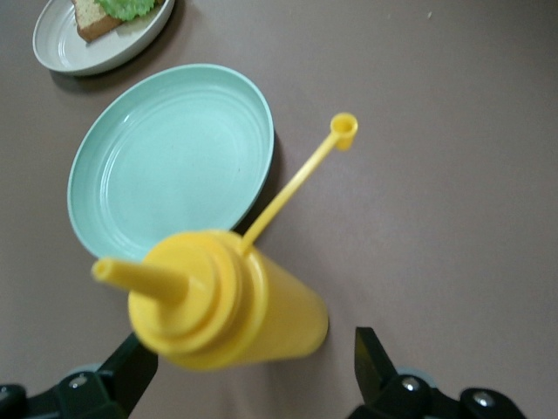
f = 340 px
- does the camera sit more than 40 centimetres from pixel (x=298, y=214)
Reply YES or NO.
- NO.
- Is pixel (x=44, y=198) less than 20 centimetres away from where the picture was taken? Reply YES or NO.
- NO.
- Pixel (x=150, y=193) — depth?
- 30.6 centimetres.
